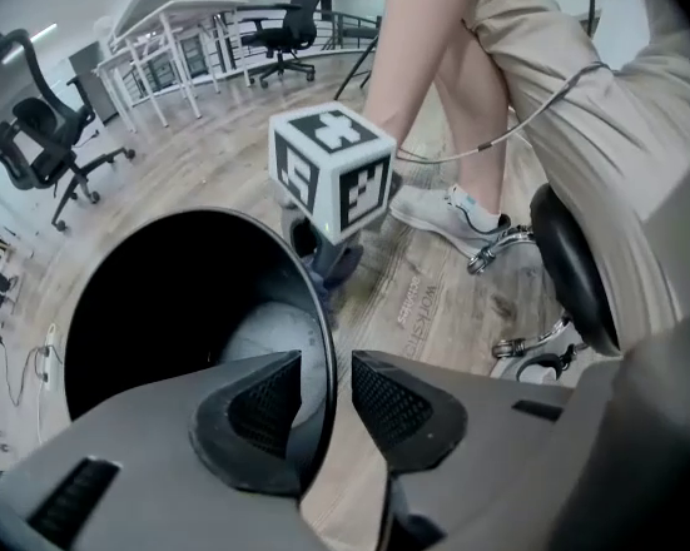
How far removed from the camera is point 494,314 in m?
0.36

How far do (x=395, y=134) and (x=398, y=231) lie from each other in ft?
0.94

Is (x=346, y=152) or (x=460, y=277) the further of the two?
(x=460, y=277)

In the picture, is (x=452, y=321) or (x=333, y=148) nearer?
(x=333, y=148)

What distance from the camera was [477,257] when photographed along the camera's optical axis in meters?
0.38

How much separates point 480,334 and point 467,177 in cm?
31.2

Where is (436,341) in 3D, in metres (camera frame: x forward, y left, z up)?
(0.332, -0.170, -0.124)

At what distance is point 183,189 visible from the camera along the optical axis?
476 millimetres

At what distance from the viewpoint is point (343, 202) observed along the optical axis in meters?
0.12

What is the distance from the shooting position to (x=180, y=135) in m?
0.68

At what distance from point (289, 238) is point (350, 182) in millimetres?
142

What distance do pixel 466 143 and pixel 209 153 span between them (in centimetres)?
87.3

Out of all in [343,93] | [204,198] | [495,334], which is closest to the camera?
[495,334]

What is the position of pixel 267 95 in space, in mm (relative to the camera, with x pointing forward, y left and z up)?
(897, 509, 1220)

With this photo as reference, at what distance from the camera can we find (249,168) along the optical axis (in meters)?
0.52

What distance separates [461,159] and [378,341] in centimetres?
37.7

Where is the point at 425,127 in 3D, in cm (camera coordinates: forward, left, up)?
(71.8, -39.7, 69.6)

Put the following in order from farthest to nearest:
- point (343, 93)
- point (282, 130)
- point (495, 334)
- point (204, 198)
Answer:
1. point (343, 93)
2. point (204, 198)
3. point (495, 334)
4. point (282, 130)

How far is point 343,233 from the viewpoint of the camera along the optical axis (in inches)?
5.57

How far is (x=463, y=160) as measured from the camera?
29.4cm

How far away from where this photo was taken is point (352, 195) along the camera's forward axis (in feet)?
0.39

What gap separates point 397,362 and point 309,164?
124 millimetres

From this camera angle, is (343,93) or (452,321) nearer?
(452,321)
